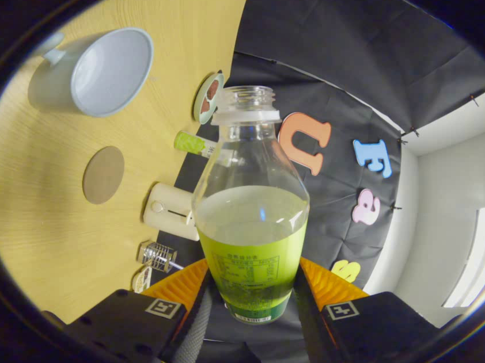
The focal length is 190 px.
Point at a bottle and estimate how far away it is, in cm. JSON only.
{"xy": [251, 197], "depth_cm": 8.0}
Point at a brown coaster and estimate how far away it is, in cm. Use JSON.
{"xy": [105, 167], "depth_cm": 25.1}
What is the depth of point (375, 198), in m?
1.01
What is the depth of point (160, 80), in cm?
30.2
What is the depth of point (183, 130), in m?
0.62
